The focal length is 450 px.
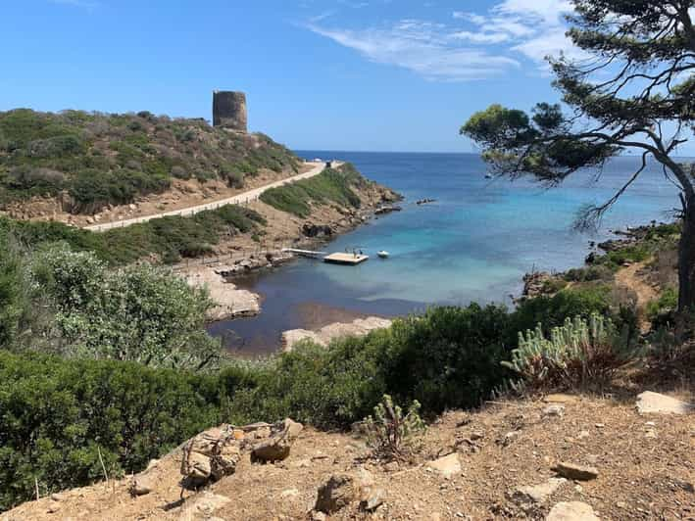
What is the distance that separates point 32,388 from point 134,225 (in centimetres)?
3075

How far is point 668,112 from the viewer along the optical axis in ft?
32.4

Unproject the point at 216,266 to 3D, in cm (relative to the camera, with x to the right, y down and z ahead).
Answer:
(-979, 47, 3350)

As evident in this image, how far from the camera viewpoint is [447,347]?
24.7 ft

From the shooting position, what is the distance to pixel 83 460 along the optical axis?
5.29 meters

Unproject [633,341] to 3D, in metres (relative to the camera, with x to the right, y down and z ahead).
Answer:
(3.89, 1.10, 6.10)

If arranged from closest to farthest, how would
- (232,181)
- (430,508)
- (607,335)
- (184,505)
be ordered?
(430,508), (184,505), (607,335), (232,181)

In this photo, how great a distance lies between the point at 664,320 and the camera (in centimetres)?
1115

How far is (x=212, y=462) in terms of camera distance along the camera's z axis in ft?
14.8

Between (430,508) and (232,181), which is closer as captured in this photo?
(430,508)

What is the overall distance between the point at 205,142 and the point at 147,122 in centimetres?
787

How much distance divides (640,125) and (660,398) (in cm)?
721

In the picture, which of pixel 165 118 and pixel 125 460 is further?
pixel 165 118

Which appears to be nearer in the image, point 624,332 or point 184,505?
point 184,505

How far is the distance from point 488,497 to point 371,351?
492 centimetres

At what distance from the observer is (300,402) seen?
6.88 meters

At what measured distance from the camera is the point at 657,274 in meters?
21.8

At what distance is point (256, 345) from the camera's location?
70.4 feet

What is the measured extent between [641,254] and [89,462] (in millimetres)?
30169

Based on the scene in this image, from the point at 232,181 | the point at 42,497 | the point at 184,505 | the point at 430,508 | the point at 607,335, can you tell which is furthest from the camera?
the point at 232,181

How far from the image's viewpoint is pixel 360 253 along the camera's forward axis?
132ft

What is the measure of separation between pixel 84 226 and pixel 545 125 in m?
33.1

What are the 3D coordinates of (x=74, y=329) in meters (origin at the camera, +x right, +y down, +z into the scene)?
(-6.42, 1.62, 10.55)
